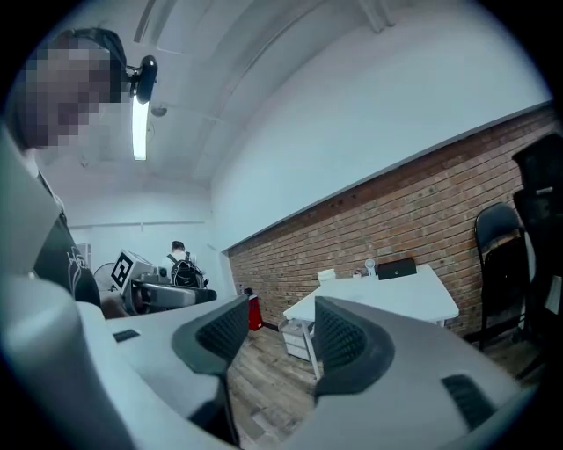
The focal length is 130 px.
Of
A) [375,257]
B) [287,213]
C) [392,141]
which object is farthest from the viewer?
[287,213]

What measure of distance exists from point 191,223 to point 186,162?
1233 millimetres

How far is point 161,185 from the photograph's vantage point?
2.12 meters

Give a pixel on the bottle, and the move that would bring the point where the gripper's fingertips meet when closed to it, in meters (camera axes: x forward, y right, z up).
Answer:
(327, 274), offset (0.499, 0.235, -0.176)

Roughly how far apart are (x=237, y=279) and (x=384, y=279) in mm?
2351

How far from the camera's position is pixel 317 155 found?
1.00 m

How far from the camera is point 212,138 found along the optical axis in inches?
71.80

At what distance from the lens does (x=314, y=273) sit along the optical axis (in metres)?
1.22

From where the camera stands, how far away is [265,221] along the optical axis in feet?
4.88

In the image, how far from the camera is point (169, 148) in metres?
1.66

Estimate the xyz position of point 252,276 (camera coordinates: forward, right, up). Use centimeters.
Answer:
(200.6, -45.7, -77.3)

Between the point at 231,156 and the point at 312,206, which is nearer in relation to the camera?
the point at 312,206

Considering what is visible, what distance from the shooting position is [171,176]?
2.25 meters

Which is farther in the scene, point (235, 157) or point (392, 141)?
point (235, 157)

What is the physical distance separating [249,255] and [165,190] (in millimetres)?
2241

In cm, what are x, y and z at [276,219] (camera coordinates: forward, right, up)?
(136.1, -4.3, 8.8)

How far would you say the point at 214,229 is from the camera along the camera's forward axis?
8.834ft

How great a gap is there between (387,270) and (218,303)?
0.95 metres
